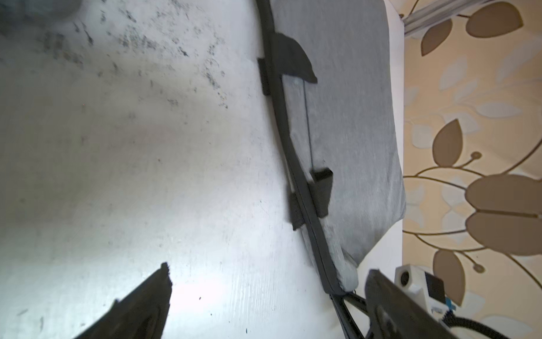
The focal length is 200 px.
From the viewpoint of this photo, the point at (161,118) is 6.3 inches away.
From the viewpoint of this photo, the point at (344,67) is 11.6 inches away.
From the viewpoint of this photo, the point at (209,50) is 7.3 inches away.
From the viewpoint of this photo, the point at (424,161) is 20.6 inches away.
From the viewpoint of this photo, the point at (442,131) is 19.7 inches away.
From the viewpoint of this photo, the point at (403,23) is 20.5 inches away.
